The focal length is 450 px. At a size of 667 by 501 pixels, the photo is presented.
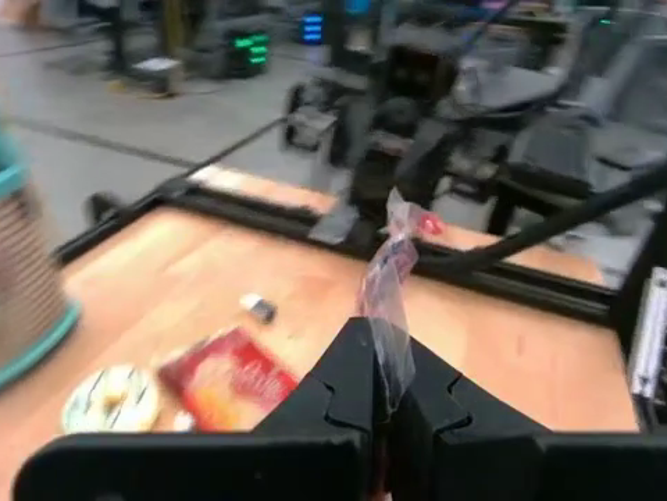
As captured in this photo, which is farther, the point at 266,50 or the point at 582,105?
the point at 266,50

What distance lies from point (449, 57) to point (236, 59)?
4.861 m

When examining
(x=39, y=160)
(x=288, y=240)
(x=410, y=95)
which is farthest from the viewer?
(x=39, y=160)

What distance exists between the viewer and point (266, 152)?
10.572ft

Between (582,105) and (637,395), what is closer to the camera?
(637,395)

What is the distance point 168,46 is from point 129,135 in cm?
162.6

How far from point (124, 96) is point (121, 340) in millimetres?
4099

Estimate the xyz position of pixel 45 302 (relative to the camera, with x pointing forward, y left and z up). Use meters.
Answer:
(0.452, 0.296, -0.053)

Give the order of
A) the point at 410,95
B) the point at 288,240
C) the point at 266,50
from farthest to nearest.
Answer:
the point at 266,50 > the point at 288,240 > the point at 410,95

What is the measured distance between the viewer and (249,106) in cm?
408.1

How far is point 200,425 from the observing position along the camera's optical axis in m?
0.421

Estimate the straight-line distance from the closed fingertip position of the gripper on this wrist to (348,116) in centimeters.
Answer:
28.9

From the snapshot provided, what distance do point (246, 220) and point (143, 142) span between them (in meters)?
2.805

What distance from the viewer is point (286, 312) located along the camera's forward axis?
57.4 cm

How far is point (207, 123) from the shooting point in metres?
3.606

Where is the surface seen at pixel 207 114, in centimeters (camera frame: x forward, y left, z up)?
(379.7, 106.8, 114.8)

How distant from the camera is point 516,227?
0.884 metres

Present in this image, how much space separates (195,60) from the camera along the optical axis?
182.38 inches

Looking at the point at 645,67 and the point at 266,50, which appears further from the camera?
the point at 266,50

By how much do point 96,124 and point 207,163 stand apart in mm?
1127

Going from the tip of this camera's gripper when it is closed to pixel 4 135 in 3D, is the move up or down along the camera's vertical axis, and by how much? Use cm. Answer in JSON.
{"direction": "up", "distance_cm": 12.1}

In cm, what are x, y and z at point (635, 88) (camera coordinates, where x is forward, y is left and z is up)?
(128.5, -85.6, 45.9)

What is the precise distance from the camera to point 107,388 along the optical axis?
1.363ft

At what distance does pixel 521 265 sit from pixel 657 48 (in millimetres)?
987

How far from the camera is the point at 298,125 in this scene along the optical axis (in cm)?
38.2

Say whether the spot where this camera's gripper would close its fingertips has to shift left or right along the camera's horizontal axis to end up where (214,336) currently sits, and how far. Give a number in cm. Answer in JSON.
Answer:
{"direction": "left", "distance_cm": 14.8}

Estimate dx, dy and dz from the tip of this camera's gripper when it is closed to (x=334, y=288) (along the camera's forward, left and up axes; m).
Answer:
(0.516, 0.007, -0.033)
